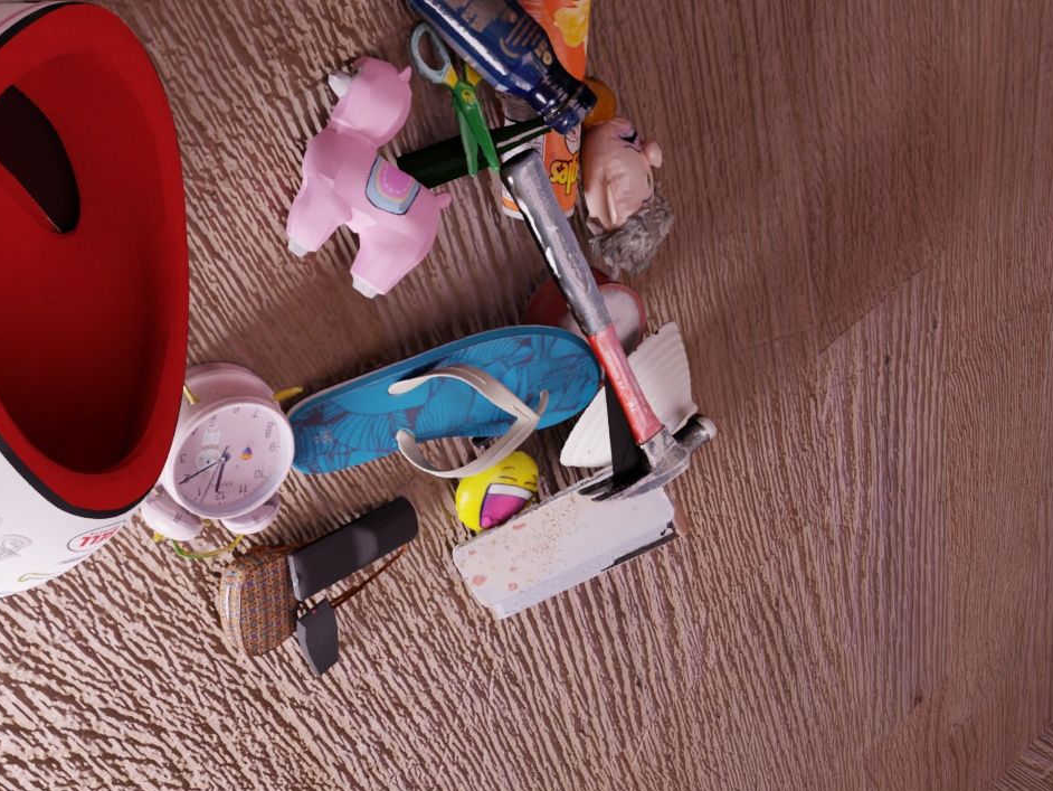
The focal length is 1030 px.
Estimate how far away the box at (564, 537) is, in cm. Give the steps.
Edge pixels: (467, 586), (665, 491)
Real size parallel to the image plane ≈ 21.9 cm
Apparent size = √((665 - 467)² + (586 - 491)²) = 220 px
Depth = focal length · real size / apparent size = 1030 · 21.9 / 220 = 102.5 cm
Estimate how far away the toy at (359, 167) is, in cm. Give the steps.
Edge pixels: (411, 74), (350, 272)
Real size parallel to the image plane ≈ 15.4 cm
Apparent size = √((411 - 350)² + (272 - 74)²) = 207 px
Depth = focal length · real size / apparent size = 1030 · 15.4 / 207 = 76.6 cm
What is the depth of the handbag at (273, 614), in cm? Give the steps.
Edge pixels: (237, 652), (407, 545)
Real size parallel to the image plane ≈ 18.2 cm
Apparent size = √((407 - 237)² + (652 - 545)²) = 201 px
Depth = focal length · real size / apparent size = 1030 · 18.2 / 201 = 93.3 cm
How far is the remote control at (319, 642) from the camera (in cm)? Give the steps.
Edge pixels: (308, 611), (327, 671)
Real size parallel to the image plane ≈ 5.8 cm
Apparent size = √((327 - 308)² + (671 - 611)²) = 63 px
Depth = focal length · real size / apparent size = 1030 · 5.8 / 63 = 94.8 cm
